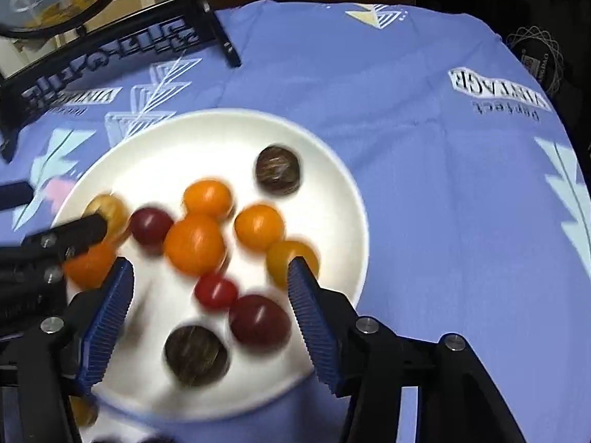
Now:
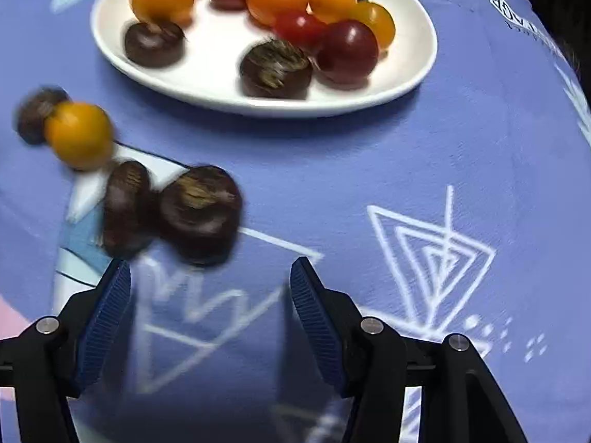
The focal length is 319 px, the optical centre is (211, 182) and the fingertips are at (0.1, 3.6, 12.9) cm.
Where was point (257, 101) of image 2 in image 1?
[184, 406]
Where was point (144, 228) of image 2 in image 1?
out of view
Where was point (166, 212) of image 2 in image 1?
out of view
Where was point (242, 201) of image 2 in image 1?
out of view
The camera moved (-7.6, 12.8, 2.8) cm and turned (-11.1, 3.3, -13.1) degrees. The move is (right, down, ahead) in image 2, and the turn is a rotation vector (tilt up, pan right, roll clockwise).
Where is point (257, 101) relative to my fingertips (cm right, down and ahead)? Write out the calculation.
Match in image 1: (184, 406)
Lens distortion: too large to triangulate
Estimated depth ≈ 13.8 cm
Right of the camera = (x - centre x) · depth / focal length = (257 - 211) · 13.8 / 319 = 2.0 cm
Down from the camera = (y - centre y) · depth / focal length = (101 - 182) · 13.8 / 319 = -3.5 cm
Offset = (right, down, depth) - fingertips = (2.0, -3.5, 13.8) - (0.1, 3.6, 12.9) = (1.9, -7.1, 0.9) cm
Would closing now pinch that exact spot? no
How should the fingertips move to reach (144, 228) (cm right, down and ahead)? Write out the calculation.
Match in image 1: out of view, so can't triangulate
Estimated depth ≈ 13.3 cm
Right of the camera = (x - centre x) · depth / focal length = (144 - 211) · 13.3 / 319 = -2.8 cm
Down from the camera = (y - centre y) · depth / focal length = (228 - 182) · 13.3 / 319 = 1.9 cm
Offset = (right, down, depth) - fingertips = (-2.8, 1.9, 13.3) - (0.1, 3.6, 12.9) = (-2.9, -1.7, 0.4) cm
Would closing now pinch that exact spot? maybe
